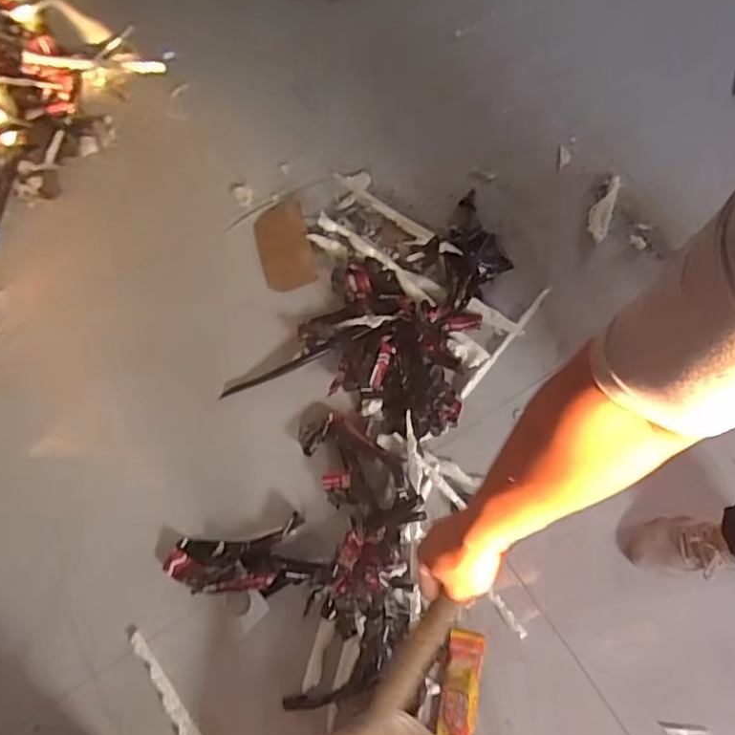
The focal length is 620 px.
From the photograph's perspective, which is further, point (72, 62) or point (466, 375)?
point (72, 62)

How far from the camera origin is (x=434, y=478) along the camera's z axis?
49.84 inches

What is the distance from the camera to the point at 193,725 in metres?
1.169

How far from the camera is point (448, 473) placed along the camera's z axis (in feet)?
4.221

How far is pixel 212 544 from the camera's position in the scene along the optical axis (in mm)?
1296

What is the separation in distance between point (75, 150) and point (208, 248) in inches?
15.22

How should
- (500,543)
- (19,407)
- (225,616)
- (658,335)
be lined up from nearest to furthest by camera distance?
(658,335) → (500,543) → (225,616) → (19,407)

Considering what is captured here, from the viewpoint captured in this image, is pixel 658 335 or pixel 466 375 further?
pixel 466 375

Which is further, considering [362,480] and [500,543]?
[362,480]

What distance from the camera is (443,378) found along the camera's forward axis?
1.351 m

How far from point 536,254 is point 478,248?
0.150 meters

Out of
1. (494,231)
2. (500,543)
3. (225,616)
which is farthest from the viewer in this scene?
(494,231)

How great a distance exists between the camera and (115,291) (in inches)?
66.72

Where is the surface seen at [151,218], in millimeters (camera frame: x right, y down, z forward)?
(-524, -364, 1641)

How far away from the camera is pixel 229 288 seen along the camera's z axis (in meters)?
1.756

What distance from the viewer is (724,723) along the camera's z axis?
1028mm

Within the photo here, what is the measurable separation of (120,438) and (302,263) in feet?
2.875

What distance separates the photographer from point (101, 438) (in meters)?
1.970

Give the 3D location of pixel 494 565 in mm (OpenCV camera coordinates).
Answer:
(130, 202, 603)

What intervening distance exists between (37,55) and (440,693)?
172.2 centimetres

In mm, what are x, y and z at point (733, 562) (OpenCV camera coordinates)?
(699, 371, 1074)

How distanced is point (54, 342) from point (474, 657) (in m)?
1.342

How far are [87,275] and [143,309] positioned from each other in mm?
155
